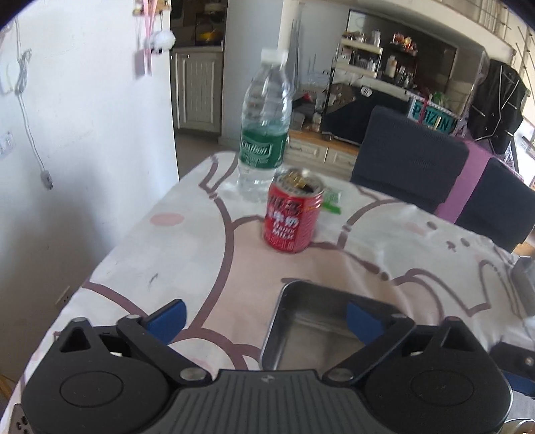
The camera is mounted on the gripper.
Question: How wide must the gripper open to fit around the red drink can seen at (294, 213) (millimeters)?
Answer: Roughly 62 millimeters.

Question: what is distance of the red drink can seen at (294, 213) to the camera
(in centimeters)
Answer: Estimated at 27.7 centimeters.

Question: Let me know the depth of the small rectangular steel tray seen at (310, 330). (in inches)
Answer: 9.9 inches.

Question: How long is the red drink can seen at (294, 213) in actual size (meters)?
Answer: About 0.106 meters, I think.

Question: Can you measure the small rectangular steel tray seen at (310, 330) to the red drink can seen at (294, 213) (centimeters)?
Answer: About 12.9 centimeters.

